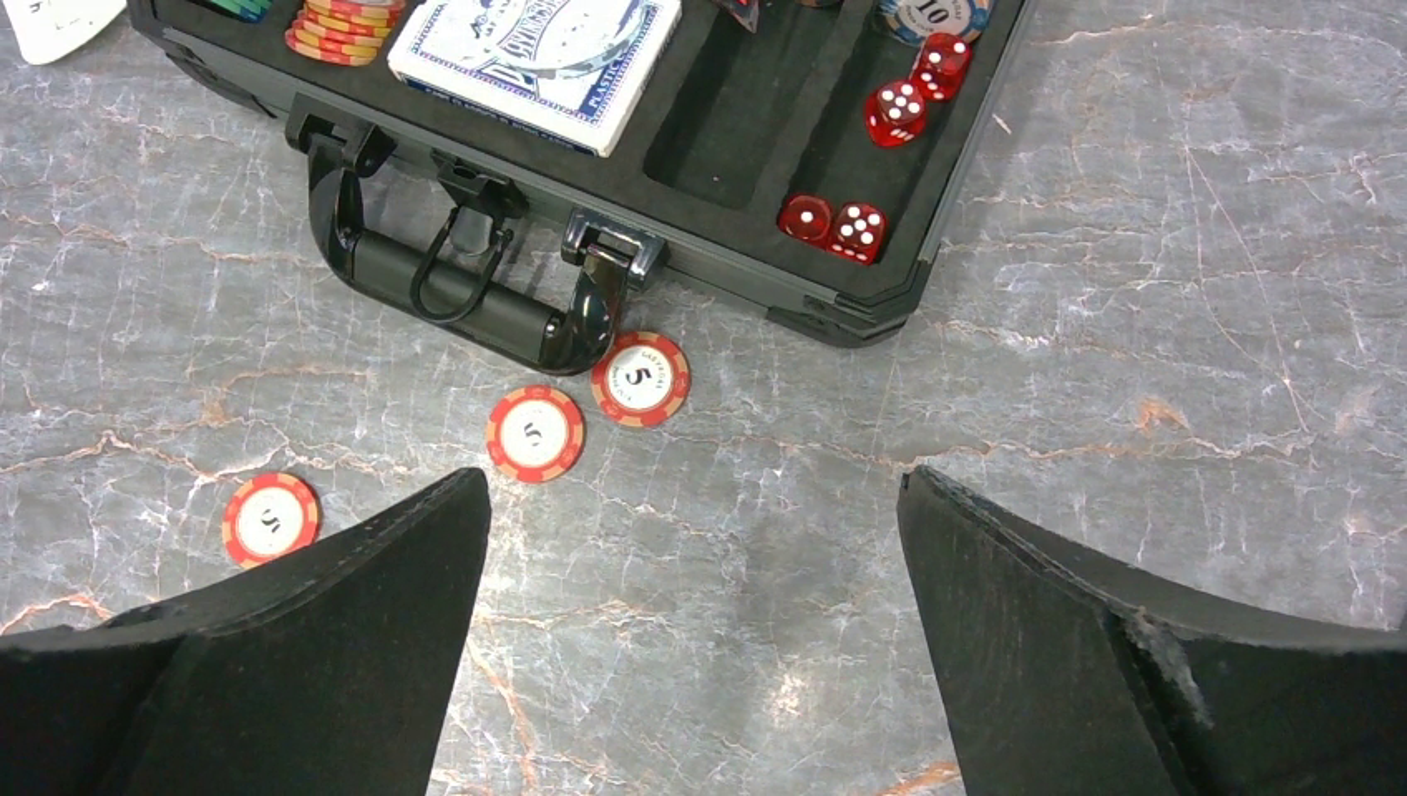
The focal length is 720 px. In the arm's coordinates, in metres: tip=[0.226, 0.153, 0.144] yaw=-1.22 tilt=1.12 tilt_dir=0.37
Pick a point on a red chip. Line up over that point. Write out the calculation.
Red chip: at (271, 523)
Going straight down, the gripper lands at: (713, 522)
Error right in the picture ≈ -0.178 m
Error up in the picture ≈ -0.001 m
Picture right, in the arm's axes = (cos(yaw), sin(yaw)) = (cos(-1.22), sin(-1.22)) = (0.344, -0.939)
Picture up, in the arm's axes = (-sin(yaw), cos(yaw)) = (0.939, 0.344)
Move = error right × picture right + error up × picture up = -0.178 × (0.344, -0.939) + (-0.001) × (0.939, 0.344) = (-0.062, 0.167) m
New position = tip + move = (0.226, 0.153) + (-0.062, 0.167) = (0.164, 0.320) m
Distance to move = √((-0.062)² + 0.167²) = 0.178 m
Lined up to begin with (within 0.02 m)? 0.178 ≥ 0.02, so no
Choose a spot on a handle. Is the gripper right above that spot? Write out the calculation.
Handle: at (555, 340)
Going straight down, the gripper lands at: (713, 522)
Error right in the picture ≈ -0.059 m
Error up in the picture ≈ 0.068 m
Picture right, in the arm's axes = (cos(yaw), sin(yaw)) = (cos(-1.22), sin(-1.22)) = (0.344, -0.939)
Picture up, in the arm's axes = (-sin(yaw), cos(yaw)) = (0.939, 0.344)
Move = error right × picture right + error up × picture up = -0.059 × (0.344, -0.939) + 0.068 × (0.939, 0.344) = (0.044, 0.079) m
New position = tip + move = (0.226, 0.153) + (0.044, 0.079) = (0.270, 0.232) m
Distance to move = √(0.044² + 0.079²) = 0.090 m
Lined up (within 0.02 m)? 0.090 ≥ 0.02, so no
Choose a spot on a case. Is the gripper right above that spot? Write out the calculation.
Case: at (745, 133)
Going straight down, the gripper lands at: (713, 522)
Error right in the picture ≈ 0.014 m
Error up in the picture ≈ 0.147 m
Picture right, in the arm's axes = (cos(yaw), sin(yaw)) = (cos(-1.22), sin(-1.22)) = (0.344, -0.939)
Picture up, in the arm's axes = (-sin(yaw), cos(yaw)) = (0.939, 0.344)
Move = error right × picture right + error up × picture up = 0.014 × (0.344, -0.939) + 0.147 × (0.939, 0.344) = (0.143, 0.037) m
New position = tip + move = (0.226, 0.153) + (0.143, 0.037) = (0.369, 0.190) m
Distance to move = √(0.143² + 0.037²) = 0.148 m
Lined up (within 0.02 m)? 0.148 ≥ 0.02, so no
